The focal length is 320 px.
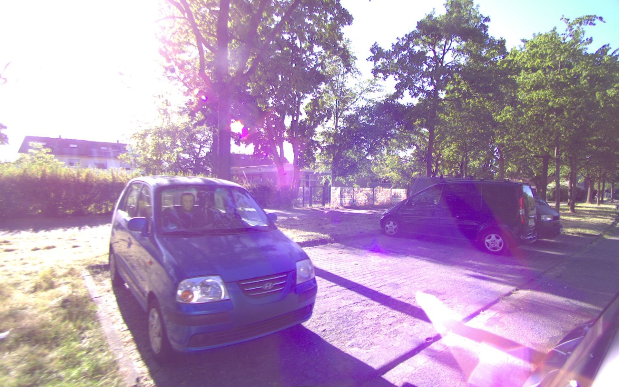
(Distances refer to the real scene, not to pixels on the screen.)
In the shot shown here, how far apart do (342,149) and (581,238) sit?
52.1ft

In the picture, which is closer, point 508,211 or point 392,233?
point 508,211

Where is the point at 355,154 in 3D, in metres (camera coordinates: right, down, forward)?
(4.01, -2.68, 25.53)

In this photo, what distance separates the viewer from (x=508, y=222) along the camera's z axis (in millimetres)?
7704

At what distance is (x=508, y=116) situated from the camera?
1824 cm

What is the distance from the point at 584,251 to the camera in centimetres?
831

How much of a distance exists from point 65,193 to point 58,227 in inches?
134

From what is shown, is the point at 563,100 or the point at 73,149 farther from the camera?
the point at 73,149

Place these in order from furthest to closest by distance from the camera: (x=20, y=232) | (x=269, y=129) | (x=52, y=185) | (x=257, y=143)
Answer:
1. (x=257, y=143)
2. (x=269, y=129)
3. (x=52, y=185)
4. (x=20, y=232)

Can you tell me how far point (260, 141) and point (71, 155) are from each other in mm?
50179

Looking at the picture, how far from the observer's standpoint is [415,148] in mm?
37034

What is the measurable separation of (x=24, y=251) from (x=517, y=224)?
10.6 meters

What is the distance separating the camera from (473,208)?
8.30 metres

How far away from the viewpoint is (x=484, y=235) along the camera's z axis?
8.21 metres

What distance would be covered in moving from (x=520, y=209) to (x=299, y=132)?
1994cm

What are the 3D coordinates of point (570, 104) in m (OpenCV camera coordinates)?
(12.49, -3.87, 15.07)

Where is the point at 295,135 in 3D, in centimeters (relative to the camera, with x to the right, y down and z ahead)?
(-64, -354, 2184)

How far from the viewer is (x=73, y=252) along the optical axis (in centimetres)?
578

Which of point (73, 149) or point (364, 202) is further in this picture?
point (73, 149)

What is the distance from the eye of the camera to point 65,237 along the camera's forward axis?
24.9ft

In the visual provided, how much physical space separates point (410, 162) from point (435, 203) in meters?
22.1

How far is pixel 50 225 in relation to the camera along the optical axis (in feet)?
33.2

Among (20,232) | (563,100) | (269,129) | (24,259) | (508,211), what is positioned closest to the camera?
(24,259)
